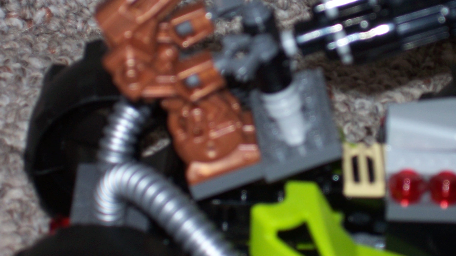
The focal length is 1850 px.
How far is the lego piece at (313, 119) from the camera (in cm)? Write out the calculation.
Edges: (296, 73), (321, 165)
Real span ≈ 1.9 cm
Apparent span = sqrt((321 - 296)^2 + (165 - 73)^2) = 95 px
Depth = focal length * real span / apparent span = 1850 * 1.9 / 95 = 37.0 cm
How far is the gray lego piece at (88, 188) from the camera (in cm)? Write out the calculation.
Edges: (70, 218), (148, 218)
Real span ≈ 1.6 cm
Apparent span = 148 - 70 = 78 px
Depth = focal length * real span / apparent span = 1850 * 1.6 / 78 = 37.9 cm
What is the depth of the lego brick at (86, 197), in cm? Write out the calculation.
Edges: (70, 218), (148, 218)
Real span ≈ 1.6 cm
Apparent span = 148 - 70 = 78 px
Depth = focal length * real span / apparent span = 1850 * 1.6 / 78 = 37.9 cm
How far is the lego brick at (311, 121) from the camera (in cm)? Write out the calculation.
Edges: (296, 73), (319, 165)
Real span ≈ 1.9 cm
Apparent span = sqrt((319 - 296)^2 + (165 - 73)^2) = 95 px
Depth = focal length * real span / apparent span = 1850 * 1.9 / 95 = 37.0 cm
